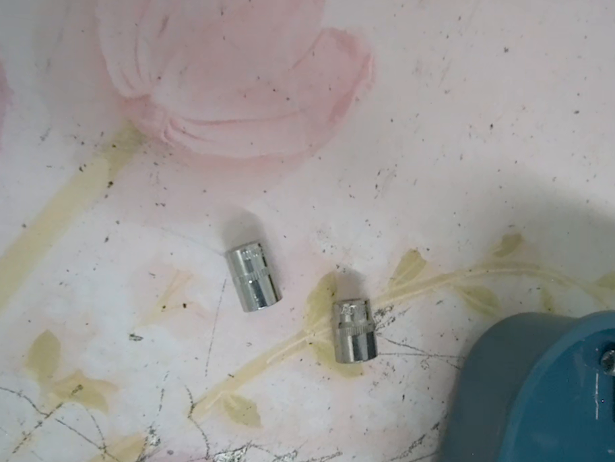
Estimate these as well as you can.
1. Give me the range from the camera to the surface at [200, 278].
~0.20 m.
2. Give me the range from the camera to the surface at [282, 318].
~0.21 m.
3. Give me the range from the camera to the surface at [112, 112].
~0.20 m.
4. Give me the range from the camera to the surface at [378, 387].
~0.22 m.
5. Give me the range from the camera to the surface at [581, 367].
~0.23 m.
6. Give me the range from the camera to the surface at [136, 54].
~0.20 m.
